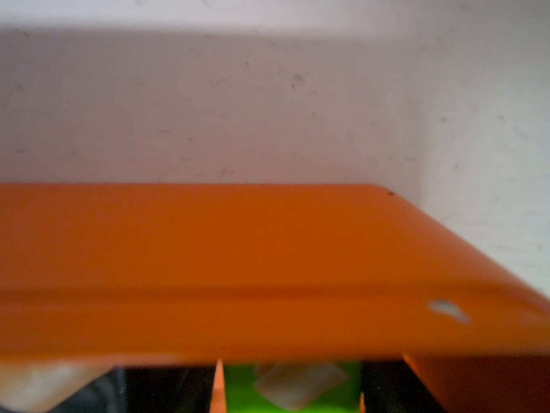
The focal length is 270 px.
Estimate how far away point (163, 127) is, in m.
0.078
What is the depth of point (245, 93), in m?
0.077
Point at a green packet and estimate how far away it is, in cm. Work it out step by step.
Position in the image: (272, 398)
Opposite edges: (225, 396), (360, 396)
Apparent size = 360 - 225 = 135 px
True size: about 3.6 cm
Depth = focal length * true size / apparent size = 270 * 3.6 / 135 = 7.2 cm
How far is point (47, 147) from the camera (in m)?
0.076
